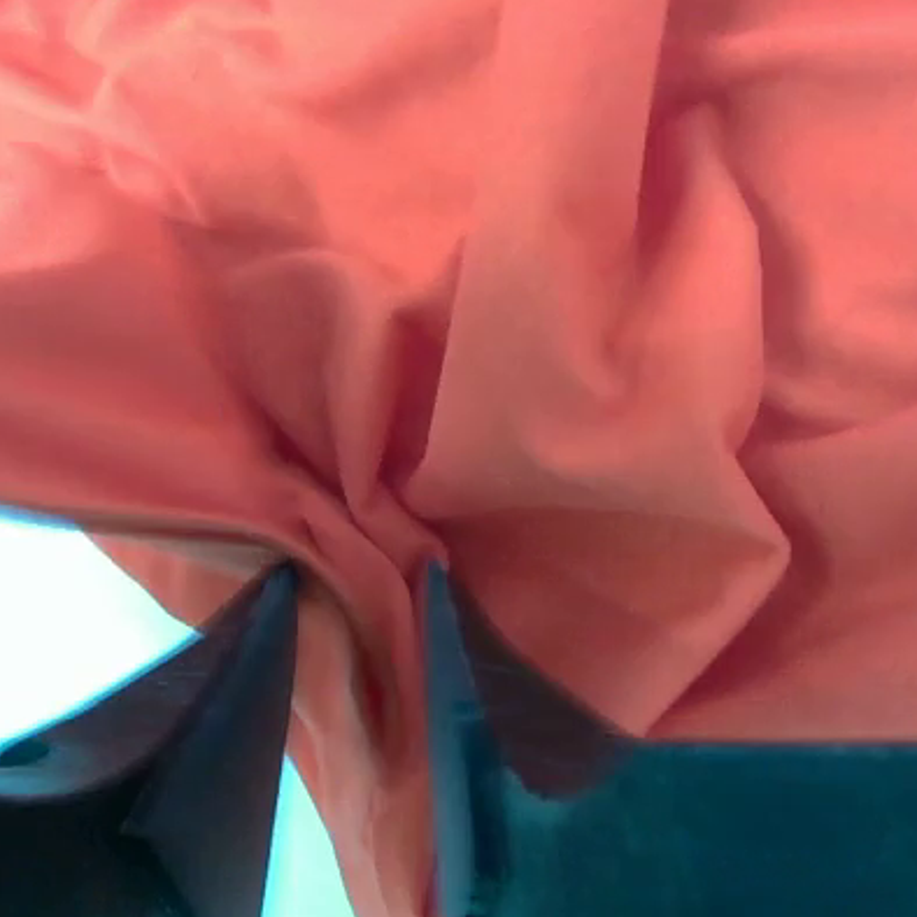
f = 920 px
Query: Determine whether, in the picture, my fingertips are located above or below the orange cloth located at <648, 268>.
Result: Below
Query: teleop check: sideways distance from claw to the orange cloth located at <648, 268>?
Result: Right 44 millimeters
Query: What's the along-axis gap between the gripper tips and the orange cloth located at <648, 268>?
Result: 30 millimeters
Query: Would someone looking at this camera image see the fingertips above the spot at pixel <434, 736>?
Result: Yes
